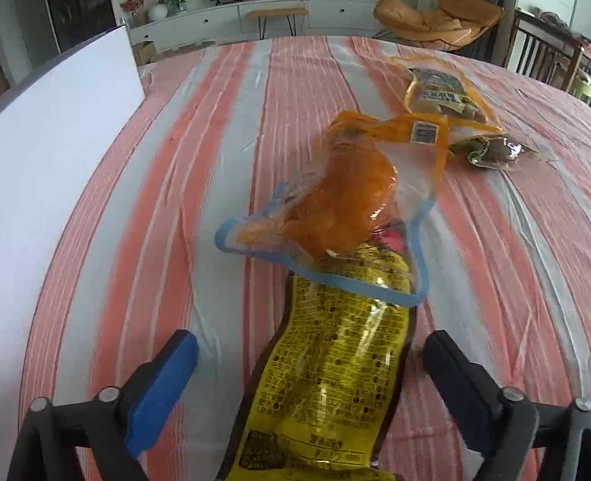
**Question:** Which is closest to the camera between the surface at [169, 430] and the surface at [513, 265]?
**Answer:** surface at [169, 430]

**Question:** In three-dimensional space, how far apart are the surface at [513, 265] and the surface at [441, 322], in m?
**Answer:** 0.066

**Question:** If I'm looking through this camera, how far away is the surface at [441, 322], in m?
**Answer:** 0.117

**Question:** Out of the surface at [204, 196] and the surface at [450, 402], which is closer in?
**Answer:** surface at [450, 402]

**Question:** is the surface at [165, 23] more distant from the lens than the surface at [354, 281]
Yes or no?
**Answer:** yes

